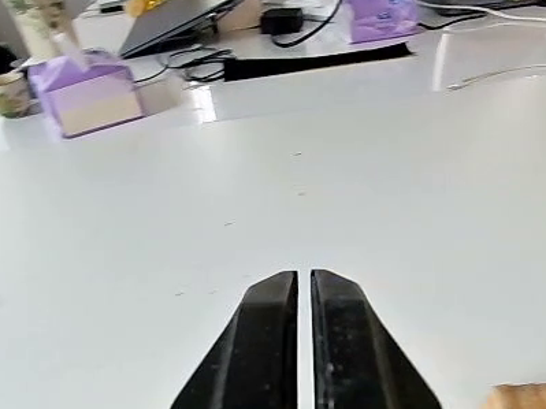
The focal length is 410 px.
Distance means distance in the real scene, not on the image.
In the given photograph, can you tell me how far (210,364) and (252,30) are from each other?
2.778ft

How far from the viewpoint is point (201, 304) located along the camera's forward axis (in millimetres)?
266

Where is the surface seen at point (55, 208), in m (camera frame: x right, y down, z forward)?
(-0.193, 0.005, 0.382)

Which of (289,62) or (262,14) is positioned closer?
(289,62)

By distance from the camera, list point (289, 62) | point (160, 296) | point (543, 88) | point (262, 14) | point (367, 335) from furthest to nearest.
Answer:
1. point (262, 14)
2. point (289, 62)
3. point (543, 88)
4. point (160, 296)
5. point (367, 335)

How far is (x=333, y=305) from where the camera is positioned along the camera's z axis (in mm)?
73

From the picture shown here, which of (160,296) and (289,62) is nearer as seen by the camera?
(160,296)

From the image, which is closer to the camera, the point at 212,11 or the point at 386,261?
the point at 386,261

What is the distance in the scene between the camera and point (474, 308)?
240 millimetres

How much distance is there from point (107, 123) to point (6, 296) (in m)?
0.279

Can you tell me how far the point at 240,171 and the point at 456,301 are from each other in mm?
233

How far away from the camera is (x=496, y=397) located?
18.0 centimetres

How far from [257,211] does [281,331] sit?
279 millimetres

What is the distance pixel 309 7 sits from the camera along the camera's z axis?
0.874 metres

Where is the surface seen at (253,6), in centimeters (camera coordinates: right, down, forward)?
(-3.4, -36.8, 83.8)

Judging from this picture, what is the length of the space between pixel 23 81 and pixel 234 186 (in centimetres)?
36.6

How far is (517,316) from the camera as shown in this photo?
23.2cm

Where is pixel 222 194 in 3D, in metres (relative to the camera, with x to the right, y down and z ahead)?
(-0.044, -0.008, 0.373)

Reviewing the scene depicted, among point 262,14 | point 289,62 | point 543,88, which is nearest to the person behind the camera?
point 543,88

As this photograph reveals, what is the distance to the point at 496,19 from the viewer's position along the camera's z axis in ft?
2.462

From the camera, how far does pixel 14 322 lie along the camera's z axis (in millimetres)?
271

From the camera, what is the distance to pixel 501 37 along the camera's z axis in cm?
66.7

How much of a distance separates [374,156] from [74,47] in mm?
364
